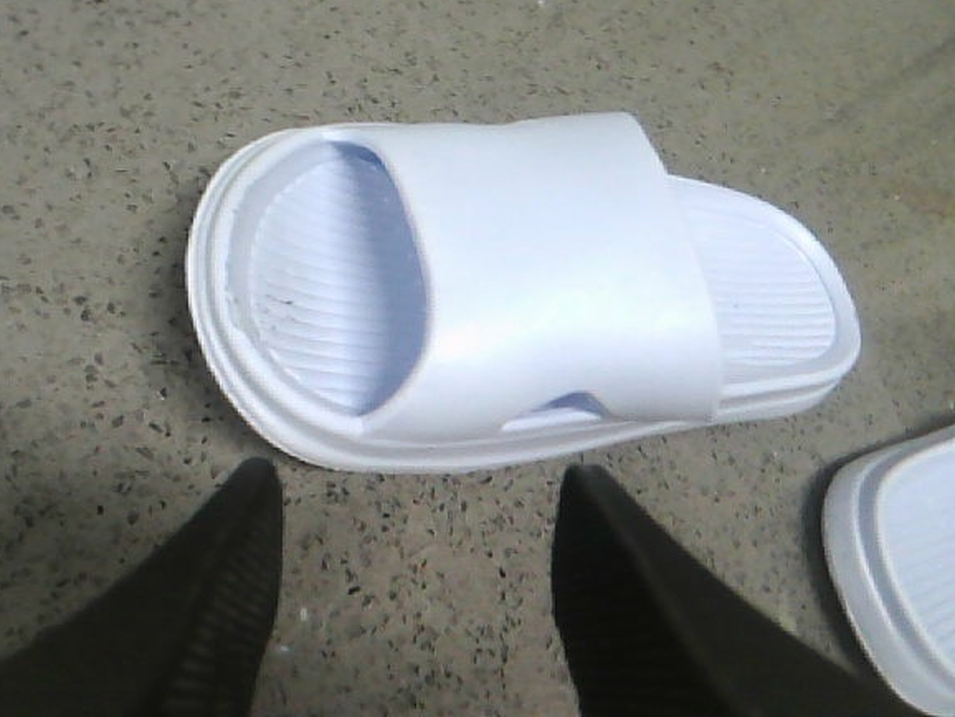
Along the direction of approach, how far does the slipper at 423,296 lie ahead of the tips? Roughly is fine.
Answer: 80 mm
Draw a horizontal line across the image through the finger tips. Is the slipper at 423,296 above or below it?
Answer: above
